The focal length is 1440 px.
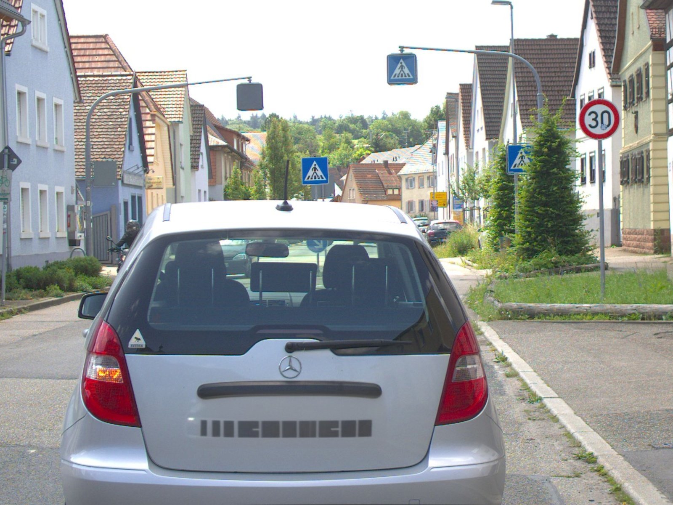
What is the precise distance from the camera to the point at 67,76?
1635 inches

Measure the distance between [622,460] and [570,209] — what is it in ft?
88.7

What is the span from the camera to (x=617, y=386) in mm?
12763

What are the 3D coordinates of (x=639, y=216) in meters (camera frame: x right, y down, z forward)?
(10.54, -1.25, 49.92)

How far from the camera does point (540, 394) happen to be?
41.9 feet

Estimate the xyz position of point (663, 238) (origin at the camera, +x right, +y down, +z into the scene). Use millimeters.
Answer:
(10032, -414, 44151)

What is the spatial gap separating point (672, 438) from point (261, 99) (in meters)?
35.9

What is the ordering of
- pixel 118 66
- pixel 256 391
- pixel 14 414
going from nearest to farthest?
1. pixel 256 391
2. pixel 14 414
3. pixel 118 66

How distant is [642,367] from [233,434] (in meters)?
9.43

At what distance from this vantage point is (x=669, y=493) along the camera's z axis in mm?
7890

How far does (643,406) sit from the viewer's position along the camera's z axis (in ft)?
37.3

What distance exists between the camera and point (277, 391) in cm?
537

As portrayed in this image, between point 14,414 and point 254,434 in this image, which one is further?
point 14,414

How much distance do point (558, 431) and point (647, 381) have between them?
2.79 metres

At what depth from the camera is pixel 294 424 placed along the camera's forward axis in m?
5.36

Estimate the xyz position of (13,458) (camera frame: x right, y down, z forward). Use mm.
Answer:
(-2056, 1299, 9213)

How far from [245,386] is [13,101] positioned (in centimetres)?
3130

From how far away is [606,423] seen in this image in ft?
35.1

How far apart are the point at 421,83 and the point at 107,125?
16102 mm

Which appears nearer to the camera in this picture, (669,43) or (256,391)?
(256,391)

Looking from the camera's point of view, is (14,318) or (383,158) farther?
(383,158)

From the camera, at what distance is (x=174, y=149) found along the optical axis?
6427 cm

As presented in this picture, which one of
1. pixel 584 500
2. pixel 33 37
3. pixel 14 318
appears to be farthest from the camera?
pixel 33 37
